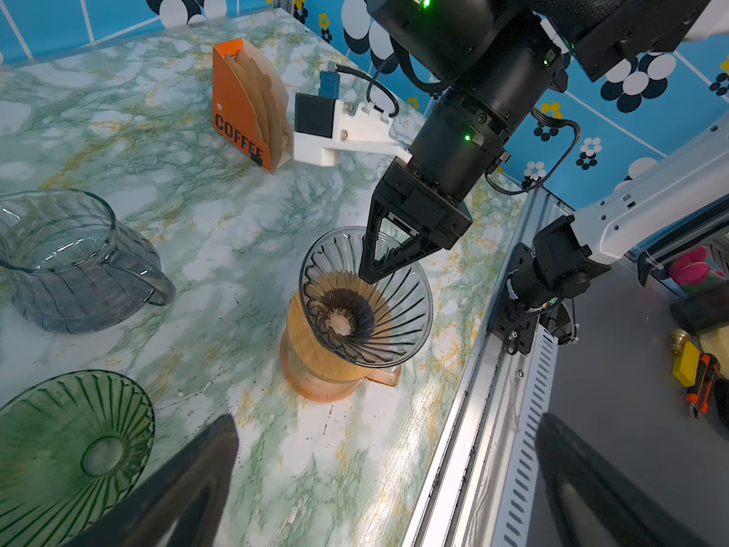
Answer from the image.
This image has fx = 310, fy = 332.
Estimate depth: the orange holder at (232, 104). Reply in plain English.
Answer:
The depth is 417 millimeters.
I'd like the distance from the camera to pixel (301, 203). Reply in plain English.
Answer:
That's 460 millimeters.
Between pixel (312, 184) and the brown coffee filters at (254, 90), what's closest to the camera? Reply in plain English.
Answer:
The brown coffee filters at (254, 90), by the look of it.
Estimate the true distance between pixel (312, 184) and pixel (605, 55). Reply in plain English.
Answer:
Estimated: 394 millimeters.
Tell me the distance between the brown coffee filters at (254, 90) and the orange holder at (232, 104). Reply in plain English.
Answer:
Roughly 39 millimeters.
From where this photo was taken, how far away is pixel (605, 55)? Reply in plain English.
Answer:
Roughly 148 millimeters.
What's the z-distance of pixel (530, 96) from the camera? Reply in plain English.
Answer:
Somewhere near 183 millimeters.
Report the depth value at pixel (186, 306). Reply in plain English.
Answer:
Roughly 353 millimeters from the viewpoint.
